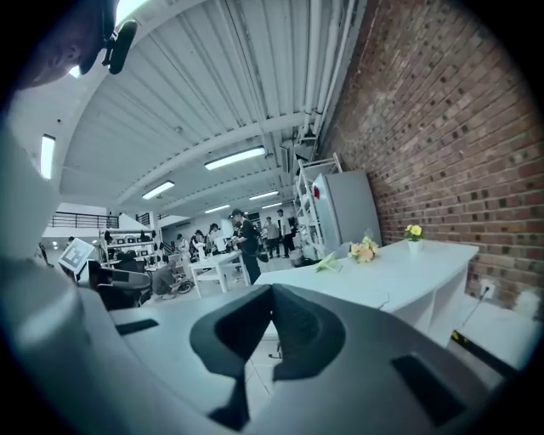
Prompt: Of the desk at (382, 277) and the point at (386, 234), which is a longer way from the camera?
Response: The point at (386, 234).

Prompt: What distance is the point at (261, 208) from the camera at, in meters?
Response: Approx. 4.65 m.

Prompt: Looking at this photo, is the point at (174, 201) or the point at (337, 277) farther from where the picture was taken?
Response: The point at (174, 201).

